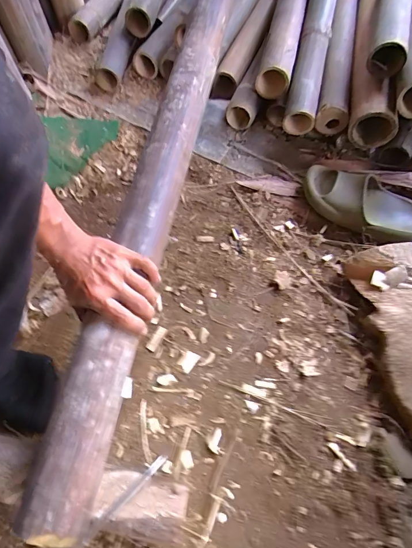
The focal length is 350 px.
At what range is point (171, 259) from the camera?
649mm

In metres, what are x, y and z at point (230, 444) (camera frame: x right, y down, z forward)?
(0.034, 0.242, 0.491)

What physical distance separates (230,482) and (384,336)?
31.3cm

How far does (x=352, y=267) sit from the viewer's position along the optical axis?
2.010 ft

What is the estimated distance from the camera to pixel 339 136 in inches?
29.65

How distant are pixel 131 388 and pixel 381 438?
371 mm

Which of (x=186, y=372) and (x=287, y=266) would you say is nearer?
(x=186, y=372)

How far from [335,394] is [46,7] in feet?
3.534

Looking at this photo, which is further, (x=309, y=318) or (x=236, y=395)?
(x=309, y=318)

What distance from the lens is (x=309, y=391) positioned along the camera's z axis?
53.9 cm

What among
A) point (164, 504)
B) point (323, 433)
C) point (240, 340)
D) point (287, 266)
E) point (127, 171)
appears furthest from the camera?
point (127, 171)

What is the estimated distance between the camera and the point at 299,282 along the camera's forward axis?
2.081 feet

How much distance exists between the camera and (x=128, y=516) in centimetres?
39.4

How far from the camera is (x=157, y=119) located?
0.542 m

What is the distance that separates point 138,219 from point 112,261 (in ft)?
0.249

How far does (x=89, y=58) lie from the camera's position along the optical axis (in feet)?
2.951

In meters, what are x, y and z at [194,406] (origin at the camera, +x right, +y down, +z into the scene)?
(-0.017, 0.198, 0.517)

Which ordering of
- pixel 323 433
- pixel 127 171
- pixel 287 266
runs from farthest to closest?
pixel 127 171, pixel 287 266, pixel 323 433

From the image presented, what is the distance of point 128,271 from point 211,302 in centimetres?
21.7

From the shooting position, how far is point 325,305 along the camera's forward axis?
2.021 ft

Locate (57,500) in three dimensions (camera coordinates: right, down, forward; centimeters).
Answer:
(-15.2, 23.1, 34.5)

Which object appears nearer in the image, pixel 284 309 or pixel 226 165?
pixel 284 309

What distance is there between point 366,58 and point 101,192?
0.552 meters
